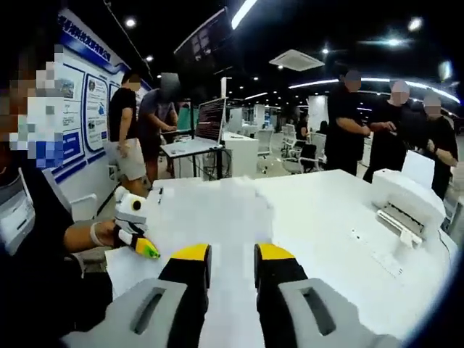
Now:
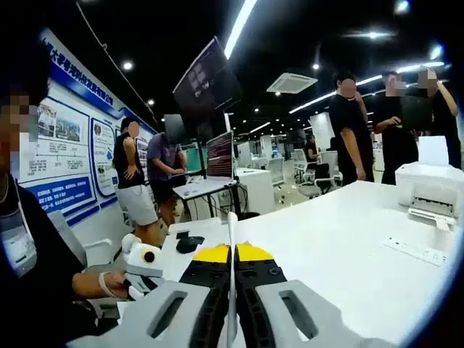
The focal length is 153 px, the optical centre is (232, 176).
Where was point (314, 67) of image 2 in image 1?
[323, 51]
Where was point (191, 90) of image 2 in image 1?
[192, 53]
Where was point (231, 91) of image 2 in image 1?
[231, 61]
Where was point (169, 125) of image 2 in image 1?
[165, 82]
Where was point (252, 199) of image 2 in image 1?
[235, 164]
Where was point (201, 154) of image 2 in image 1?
[192, 115]
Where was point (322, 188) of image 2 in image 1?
[305, 167]
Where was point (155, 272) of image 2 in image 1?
[140, 219]
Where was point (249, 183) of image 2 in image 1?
[235, 149]
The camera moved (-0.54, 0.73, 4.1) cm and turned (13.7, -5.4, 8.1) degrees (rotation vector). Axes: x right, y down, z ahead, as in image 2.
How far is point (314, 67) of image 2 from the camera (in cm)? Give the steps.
Match in image 1: (323, 51)
Lens distortion: too large to triangulate
Estimated depth ≈ 211.3 cm
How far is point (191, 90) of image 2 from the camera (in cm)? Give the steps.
Match in image 1: (192, 53)
Lens distortion: too large to triangulate
Estimated depth ≈ 78.3 cm
